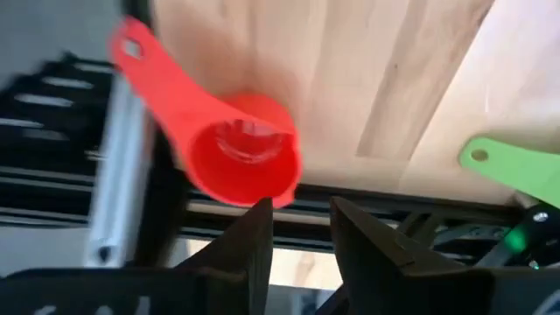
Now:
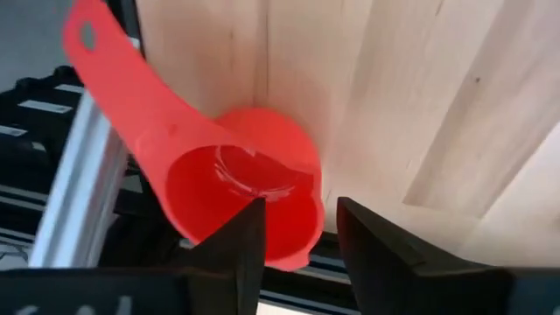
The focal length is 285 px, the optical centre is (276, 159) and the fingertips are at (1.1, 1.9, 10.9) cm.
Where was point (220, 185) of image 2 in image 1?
[222, 153]
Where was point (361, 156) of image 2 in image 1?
[324, 122]
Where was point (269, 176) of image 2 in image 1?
[261, 143]
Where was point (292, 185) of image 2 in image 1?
[278, 148]
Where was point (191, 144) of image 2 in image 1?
[208, 121]
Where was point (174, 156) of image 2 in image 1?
[199, 128]
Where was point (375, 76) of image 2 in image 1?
[331, 66]
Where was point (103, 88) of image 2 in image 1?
[148, 88]
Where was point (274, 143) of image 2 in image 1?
[264, 115]
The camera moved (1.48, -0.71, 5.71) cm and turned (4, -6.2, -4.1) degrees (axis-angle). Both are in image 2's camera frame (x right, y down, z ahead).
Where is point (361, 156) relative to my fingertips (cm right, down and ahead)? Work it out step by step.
Match in image 1: (324, 122)
Lens distortion: small, but the shift is too small to rely on once the turn is undone
Depth by eye ~ 15.0 cm
Right of the camera = (x - centre x) * depth / focal length = (361 - 276) * 15.0 / 285 = 4.5 cm
Down from the camera = (y - centre y) * depth / focal length = (156 - 159) * 15.0 / 285 = -0.2 cm
Offset = (right, down, depth) - fingertips = (4.5, -0.2, 15.0) - (1.1, 1.9, 10.9) = (3.4, -2.1, 4.1) cm
Between the fingers? no
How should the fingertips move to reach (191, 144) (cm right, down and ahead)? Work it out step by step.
Match in image 1: (208, 121)
Lens distortion: small
Without the rotation = (208, 121) rotated by (-4, 6.2, 4.1) degrees = (242, 138)
Disparity in x = 242 - 191 = 51 px
Pixels from centre = 242 - 276 = -34 px
Depth = (focal length * move right - pixels from centre * move ahead) / disparity = (285 * 1.48 - (-34) * 5.71) / 51 = (421.8 - (-194.14)) / 51 = 615.94 / 51 = 12.1 cm
Right of the camera = (x - centre x) * depth / focal length = (191 - 276) * 12.1 / 285 = -3.6 cm
Down from the camera = (y - centre y) * depth / focal length = (144 - 159) * 12.1 / 285 = -0.6 cm
Offset = (right, down, depth) - fingertips = (-3.6, -0.6, 12.1) - (1.1, 1.9, 10.9) = (-4.7, -2.5, 1.2) cm
Between the fingers? no
